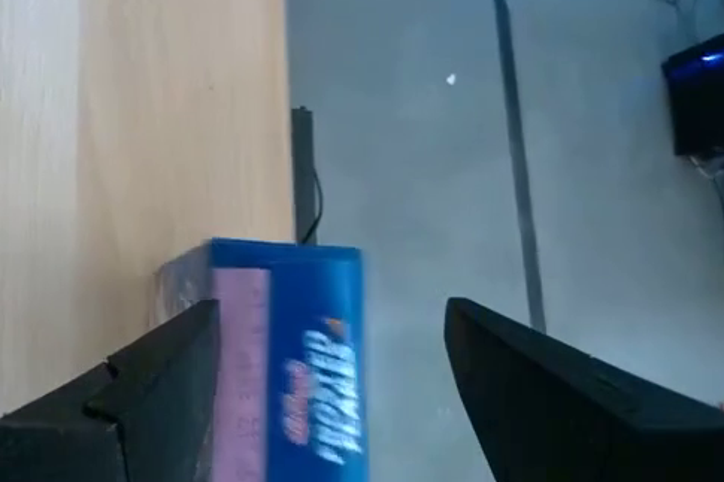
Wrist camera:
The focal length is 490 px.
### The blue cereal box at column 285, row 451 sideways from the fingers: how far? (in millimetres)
Left: 12 mm.

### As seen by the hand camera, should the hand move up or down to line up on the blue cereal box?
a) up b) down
b)

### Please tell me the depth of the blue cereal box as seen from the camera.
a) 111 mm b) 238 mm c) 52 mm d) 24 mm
a)

